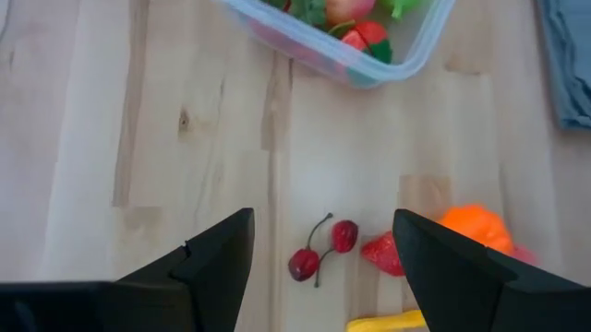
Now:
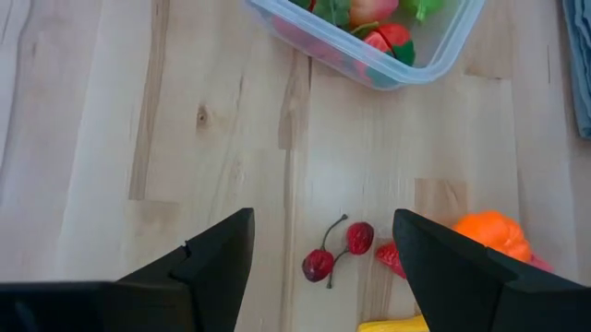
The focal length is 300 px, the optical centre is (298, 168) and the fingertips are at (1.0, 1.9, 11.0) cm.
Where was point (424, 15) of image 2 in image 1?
[400, 13]
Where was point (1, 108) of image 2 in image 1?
out of view
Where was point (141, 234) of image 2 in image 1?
[126, 240]
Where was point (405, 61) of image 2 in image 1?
[382, 59]
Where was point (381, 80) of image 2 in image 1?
[360, 79]
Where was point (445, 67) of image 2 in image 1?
[420, 64]
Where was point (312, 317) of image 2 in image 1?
[300, 316]
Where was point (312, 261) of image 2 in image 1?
[297, 261]
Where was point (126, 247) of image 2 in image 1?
[111, 253]
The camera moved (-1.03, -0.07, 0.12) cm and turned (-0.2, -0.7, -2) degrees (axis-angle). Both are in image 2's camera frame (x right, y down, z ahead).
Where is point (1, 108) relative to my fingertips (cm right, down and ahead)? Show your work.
In image 1: out of view, so can't triangulate
Depth by eye ≈ 22.5 cm
Right of the camera ≈ -22.5 cm
Down from the camera ≈ -4.6 cm
Offset = (right, down, depth) − fingertips = (-22.5, -4.6, 22.5) − (1.0, 1.9, 11.0) = (-23.5, -6.5, 11.5) cm
Is that point where the fingertips would close? no
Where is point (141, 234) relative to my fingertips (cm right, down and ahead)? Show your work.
In image 1: (126, 240)
Lens distortion: small, but the parallax is too slight for a reliable depth
Depth by eye ≈ 21.9 cm
Right of the camera = (x − centre x) × depth ÷ focal length = (141 − 298) × 21.9 ÷ 300 = -11.5 cm
Down from the camera = (y − centre y) × depth ÷ focal length = (234 − 168) × 21.9 ÷ 300 = 4.8 cm
Offset = (right, down, depth) − fingertips = (-11.5, 4.8, 21.9) − (1.0, 1.9, 11.0) = (-12.5, 2.9, 10.9) cm
Is that point where the fingertips would close? no
